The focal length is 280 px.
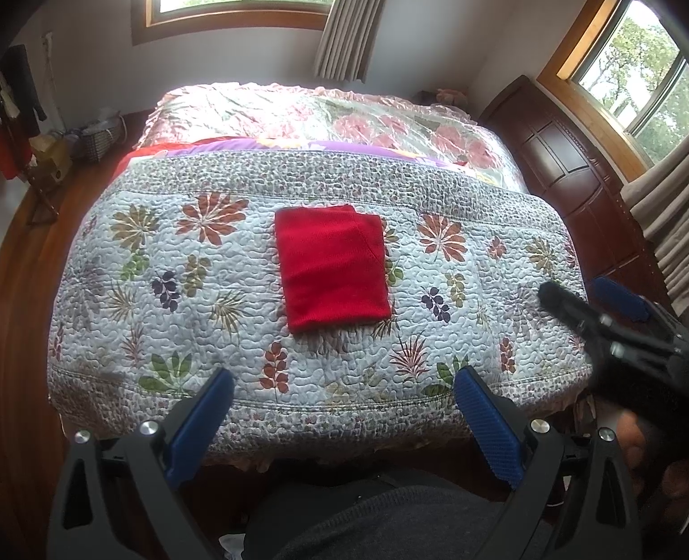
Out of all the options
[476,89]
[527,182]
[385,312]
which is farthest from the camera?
[476,89]

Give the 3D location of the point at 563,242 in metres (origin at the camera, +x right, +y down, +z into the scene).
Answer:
(0.784, -0.142, 0.748)

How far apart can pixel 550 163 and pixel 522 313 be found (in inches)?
41.52

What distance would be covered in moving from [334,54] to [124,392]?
6.738 ft

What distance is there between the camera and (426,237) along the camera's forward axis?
2.298ft

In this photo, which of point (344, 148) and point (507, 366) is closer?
point (507, 366)

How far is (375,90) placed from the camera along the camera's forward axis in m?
1.787

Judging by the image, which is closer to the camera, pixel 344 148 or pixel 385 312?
pixel 385 312

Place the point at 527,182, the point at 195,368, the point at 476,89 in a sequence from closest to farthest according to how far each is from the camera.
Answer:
1. the point at 195,368
2. the point at 527,182
3. the point at 476,89

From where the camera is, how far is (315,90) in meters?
1.302

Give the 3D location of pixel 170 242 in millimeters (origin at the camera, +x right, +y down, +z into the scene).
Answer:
(-395, -88, 534)

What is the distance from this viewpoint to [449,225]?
0.743m

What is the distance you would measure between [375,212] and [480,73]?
2055mm

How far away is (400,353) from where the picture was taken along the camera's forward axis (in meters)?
0.558

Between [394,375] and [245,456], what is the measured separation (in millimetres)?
359

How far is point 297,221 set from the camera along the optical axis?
2.033ft

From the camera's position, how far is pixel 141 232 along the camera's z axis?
0.531 metres

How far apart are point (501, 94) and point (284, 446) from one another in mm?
2197

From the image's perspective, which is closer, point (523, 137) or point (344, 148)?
point (344, 148)

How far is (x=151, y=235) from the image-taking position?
1.757ft

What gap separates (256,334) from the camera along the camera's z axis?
0.516 metres

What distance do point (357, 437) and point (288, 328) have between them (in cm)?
26.8

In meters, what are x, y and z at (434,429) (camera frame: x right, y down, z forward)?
(0.216, 0.354, 0.561)
